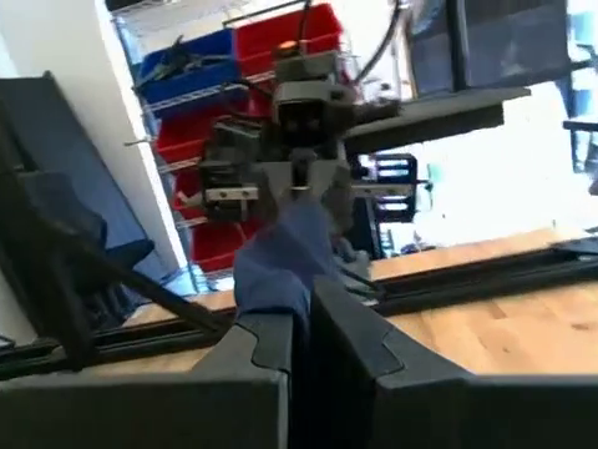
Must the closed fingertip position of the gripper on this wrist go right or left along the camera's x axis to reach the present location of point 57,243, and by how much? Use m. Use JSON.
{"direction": "left", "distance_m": 0.339}

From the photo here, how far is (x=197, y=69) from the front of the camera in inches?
79.36

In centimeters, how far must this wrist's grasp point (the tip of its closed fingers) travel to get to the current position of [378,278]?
50.2

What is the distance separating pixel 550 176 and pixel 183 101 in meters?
2.52

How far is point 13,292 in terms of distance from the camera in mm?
2266

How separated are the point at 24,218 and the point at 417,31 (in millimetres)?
2336

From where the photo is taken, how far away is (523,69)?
9.222 feet

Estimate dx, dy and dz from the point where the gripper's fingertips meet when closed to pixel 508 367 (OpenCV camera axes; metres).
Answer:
(0.193, 0.115, 0.279)

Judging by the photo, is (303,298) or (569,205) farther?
(569,205)

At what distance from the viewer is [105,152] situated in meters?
2.75

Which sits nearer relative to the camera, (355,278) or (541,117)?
(355,278)

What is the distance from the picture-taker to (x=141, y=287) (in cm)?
53.1

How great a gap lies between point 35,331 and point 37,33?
1948mm

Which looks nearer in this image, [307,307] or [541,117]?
[307,307]

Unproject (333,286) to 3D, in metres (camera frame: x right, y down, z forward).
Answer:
(0.008, 0.015, 0.098)

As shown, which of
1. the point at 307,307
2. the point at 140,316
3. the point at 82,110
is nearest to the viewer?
the point at 307,307

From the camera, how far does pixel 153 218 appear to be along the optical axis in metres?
2.88

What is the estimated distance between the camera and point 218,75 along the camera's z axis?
2011mm

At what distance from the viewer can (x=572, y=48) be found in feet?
9.13

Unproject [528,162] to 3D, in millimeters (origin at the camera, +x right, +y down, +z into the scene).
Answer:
(1594, -430, 2898)

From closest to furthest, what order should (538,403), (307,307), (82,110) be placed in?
(538,403)
(307,307)
(82,110)

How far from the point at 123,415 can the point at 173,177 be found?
233.9cm

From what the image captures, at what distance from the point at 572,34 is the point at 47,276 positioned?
3.44m

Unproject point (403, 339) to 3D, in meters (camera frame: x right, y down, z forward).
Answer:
(0.018, 0.020, 0.070)

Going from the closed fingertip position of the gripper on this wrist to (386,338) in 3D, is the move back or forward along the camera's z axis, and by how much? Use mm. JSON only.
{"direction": "back", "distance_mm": 39}

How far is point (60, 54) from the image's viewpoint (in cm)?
258.8

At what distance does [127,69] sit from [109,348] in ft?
8.42
